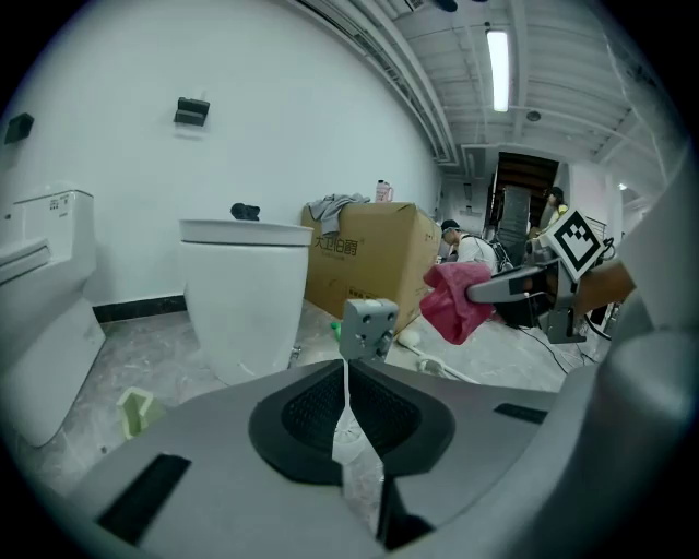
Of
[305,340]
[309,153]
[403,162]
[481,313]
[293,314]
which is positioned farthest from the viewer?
[403,162]

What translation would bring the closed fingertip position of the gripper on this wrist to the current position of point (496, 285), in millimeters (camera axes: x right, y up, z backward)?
(178, 48, -57)

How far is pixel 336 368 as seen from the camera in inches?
3.80

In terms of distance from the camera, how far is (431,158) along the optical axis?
274.9cm

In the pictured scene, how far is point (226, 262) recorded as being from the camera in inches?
9.85

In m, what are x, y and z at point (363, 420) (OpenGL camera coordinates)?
(0.009, -0.089, -0.086)

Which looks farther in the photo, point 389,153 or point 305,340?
point 389,153

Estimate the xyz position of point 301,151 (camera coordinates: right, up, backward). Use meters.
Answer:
(-0.325, 0.911, -0.958)

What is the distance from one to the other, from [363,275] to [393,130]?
210.9 centimetres

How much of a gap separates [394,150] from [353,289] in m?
2.005

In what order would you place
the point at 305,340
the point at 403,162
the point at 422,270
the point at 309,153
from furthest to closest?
the point at 403,162 → the point at 309,153 → the point at 422,270 → the point at 305,340

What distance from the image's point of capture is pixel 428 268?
925mm

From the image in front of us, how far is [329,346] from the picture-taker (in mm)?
705

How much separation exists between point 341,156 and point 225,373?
62.79 inches

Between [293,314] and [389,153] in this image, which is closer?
[293,314]

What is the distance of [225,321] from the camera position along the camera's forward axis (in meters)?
0.284

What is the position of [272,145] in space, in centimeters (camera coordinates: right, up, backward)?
(-47.3, 84.7, -80.6)

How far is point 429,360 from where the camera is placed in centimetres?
60.6

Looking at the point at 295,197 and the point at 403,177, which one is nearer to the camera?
the point at 295,197

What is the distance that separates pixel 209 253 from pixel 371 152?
184.6cm

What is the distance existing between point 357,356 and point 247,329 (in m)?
0.244

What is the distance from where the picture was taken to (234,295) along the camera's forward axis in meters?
0.273

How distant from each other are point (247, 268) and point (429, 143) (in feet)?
13.024

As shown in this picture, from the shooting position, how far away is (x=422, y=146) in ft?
7.536

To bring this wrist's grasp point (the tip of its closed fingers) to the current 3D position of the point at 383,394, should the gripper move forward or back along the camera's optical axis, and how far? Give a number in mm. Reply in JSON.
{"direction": "back", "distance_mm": 36}

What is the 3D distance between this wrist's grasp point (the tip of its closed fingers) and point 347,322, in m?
0.105

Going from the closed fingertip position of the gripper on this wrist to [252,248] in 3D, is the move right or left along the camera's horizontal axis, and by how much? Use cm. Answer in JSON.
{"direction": "left", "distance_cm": 17.6}
